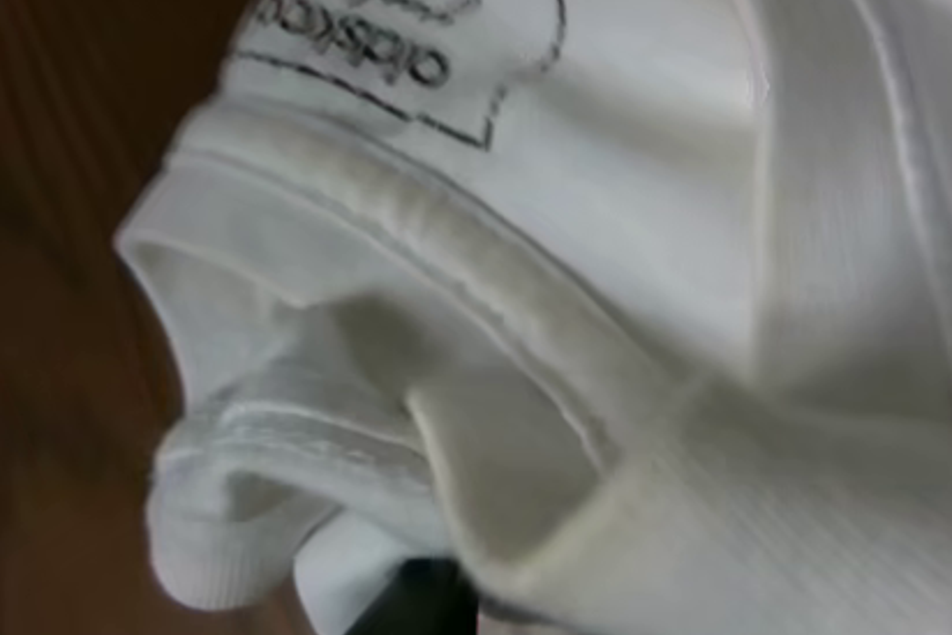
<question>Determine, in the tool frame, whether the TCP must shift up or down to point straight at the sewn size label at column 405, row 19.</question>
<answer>up</answer>
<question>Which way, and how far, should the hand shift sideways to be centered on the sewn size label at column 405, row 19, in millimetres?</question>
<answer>left: 21 millimetres</answer>
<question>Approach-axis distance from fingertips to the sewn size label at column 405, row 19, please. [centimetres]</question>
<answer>3.1 centimetres</answer>
